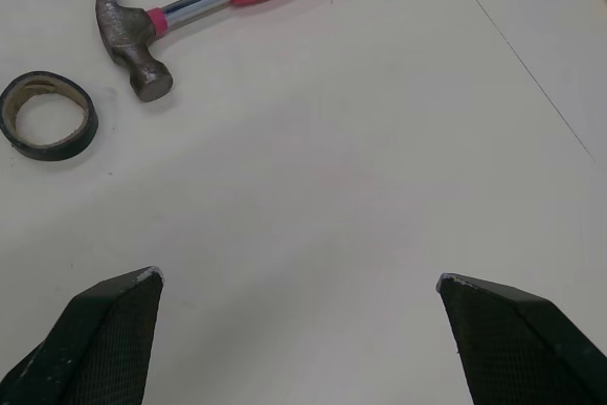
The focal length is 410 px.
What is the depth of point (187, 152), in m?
0.222
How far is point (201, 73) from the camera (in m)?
0.230
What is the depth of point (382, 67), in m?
0.265
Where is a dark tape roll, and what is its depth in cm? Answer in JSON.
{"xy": [31, 84], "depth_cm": 19.8}
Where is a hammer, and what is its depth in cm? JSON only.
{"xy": [129, 28], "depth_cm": 20.6}
